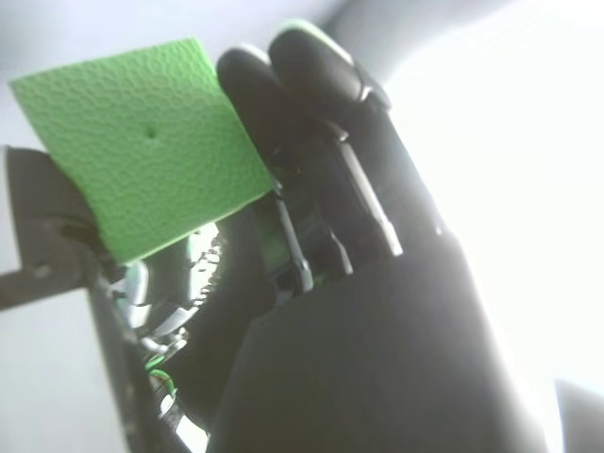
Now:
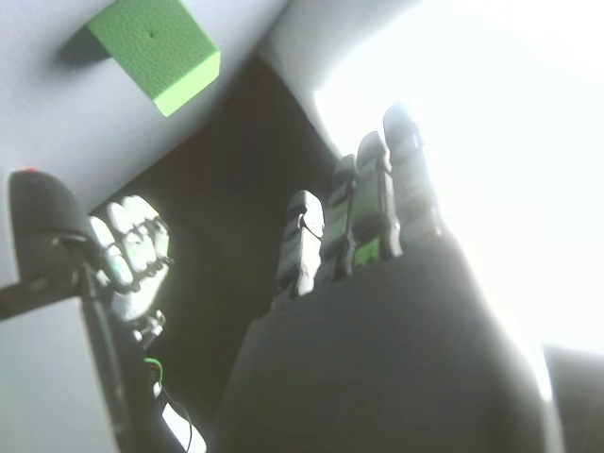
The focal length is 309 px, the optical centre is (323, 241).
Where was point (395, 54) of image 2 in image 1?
[489, 55]
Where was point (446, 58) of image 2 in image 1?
[557, 68]
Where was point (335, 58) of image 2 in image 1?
[410, 53]
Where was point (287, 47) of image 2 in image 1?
[351, 36]
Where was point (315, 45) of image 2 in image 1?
[387, 37]
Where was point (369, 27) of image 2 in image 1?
[461, 21]
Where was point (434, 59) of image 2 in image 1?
[540, 67]
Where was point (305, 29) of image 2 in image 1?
[377, 17]
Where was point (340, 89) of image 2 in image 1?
[409, 90]
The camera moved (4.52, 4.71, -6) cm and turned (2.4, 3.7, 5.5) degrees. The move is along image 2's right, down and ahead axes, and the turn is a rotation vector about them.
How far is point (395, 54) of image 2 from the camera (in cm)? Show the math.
Same point in image 1: (489, 55)
Lens distortion: small
With the camera's turn undone = (489, 55) rotated by (-2.4, -3.7, -5.5) degrees = (444, 64)
Shift in x = 444 - 395 = 49 px
Pixels from centre = 444 - 323 = 121 px
Depth = (focal length * move right - pixels from centre * move ahead) / shift = (309 * 4.52 - 121 * (-6)) / 49 = (1396.68 - (-726)) / 49 = 2122.68 / 49 = 43.3 cm
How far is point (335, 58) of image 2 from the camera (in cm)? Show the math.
Same point in image 1: (410, 53)
Lens distortion: small
With the camera's turn undone = (410, 53) rotated by (-2.4, -3.7, -5.5) degrees = (370, 67)
Shift in x = 370 - 335 = 35 px
Pixels from centre = 370 - 323 = 47 px
Depth = (focal length * move right - pixels from centre * move ahead) / shift = (309 * 4.52 - 47 * (-6)) / 35 = (1396.68 - (-282)) / 35 = 1678.68 / 35 = 48.0 cm
